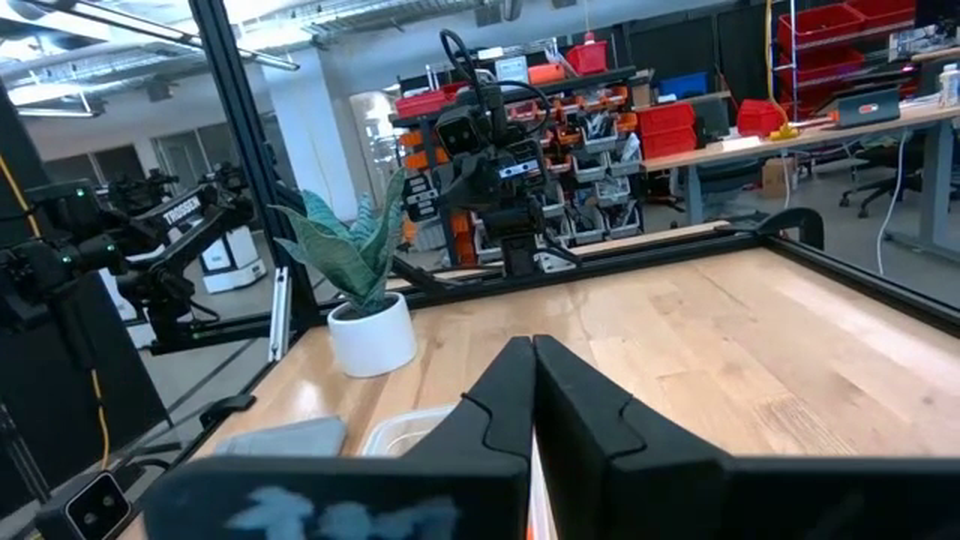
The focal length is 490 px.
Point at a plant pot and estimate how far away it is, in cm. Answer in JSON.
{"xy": [375, 339], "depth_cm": 56.6}
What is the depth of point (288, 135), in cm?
481.4
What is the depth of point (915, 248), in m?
2.469
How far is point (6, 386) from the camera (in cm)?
191.3
